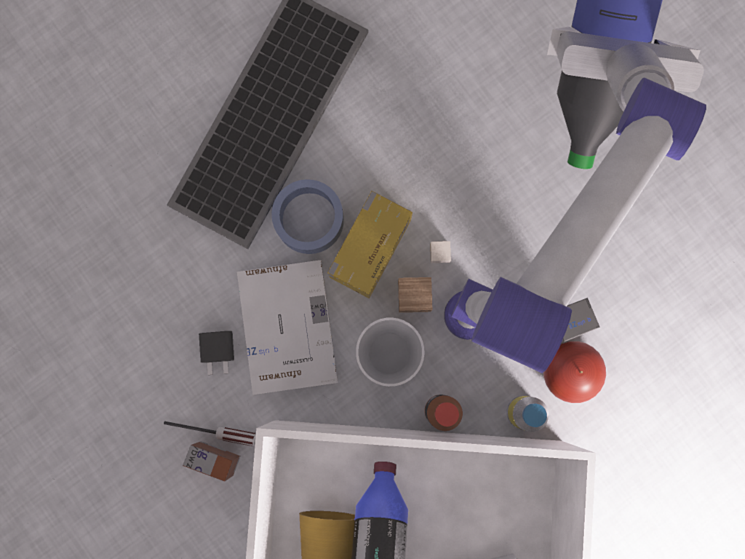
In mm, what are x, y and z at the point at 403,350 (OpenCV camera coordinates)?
(43, 99, 1431)

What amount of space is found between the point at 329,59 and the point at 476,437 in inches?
22.42

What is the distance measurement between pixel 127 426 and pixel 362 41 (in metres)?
0.637

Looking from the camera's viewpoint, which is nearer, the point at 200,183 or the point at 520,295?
the point at 520,295

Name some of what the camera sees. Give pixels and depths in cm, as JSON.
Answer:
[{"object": "cup", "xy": [390, 351], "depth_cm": 143.1}]

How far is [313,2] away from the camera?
4.818ft

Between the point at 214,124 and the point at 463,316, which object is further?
the point at 214,124

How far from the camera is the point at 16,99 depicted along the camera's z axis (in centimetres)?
147.2

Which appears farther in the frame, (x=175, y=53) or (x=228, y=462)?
(x=175, y=53)

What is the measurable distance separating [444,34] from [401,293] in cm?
38.6

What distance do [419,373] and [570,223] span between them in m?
0.681

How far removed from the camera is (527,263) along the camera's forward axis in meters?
1.446

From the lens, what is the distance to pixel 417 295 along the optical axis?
4.585ft

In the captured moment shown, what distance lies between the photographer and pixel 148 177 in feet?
4.791

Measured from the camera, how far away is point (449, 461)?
1.418 metres

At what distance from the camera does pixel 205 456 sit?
1342 millimetres

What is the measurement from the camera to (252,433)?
141.4 cm

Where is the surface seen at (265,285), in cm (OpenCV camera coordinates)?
(-14.8, 0.9, 142.8)
